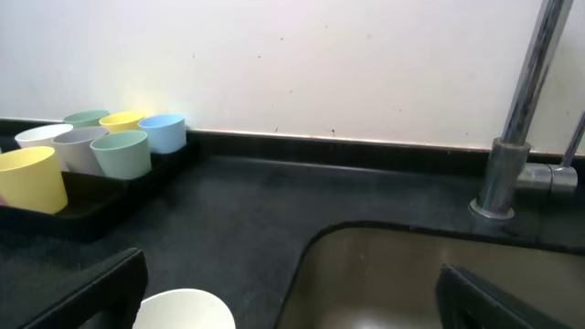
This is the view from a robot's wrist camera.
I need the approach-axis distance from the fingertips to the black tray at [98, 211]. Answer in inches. ~7.7 inches.
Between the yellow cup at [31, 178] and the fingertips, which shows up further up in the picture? The yellow cup at [31, 178].
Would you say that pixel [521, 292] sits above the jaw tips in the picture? No.
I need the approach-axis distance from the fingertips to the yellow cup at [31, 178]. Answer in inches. ~8.7 inches.
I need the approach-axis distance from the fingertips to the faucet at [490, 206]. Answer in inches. ~9.6 inches.
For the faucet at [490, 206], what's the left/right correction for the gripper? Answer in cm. Right 24.4 centimeters.
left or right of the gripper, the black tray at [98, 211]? Left.
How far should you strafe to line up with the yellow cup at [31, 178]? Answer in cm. Left 35.3 centimeters.
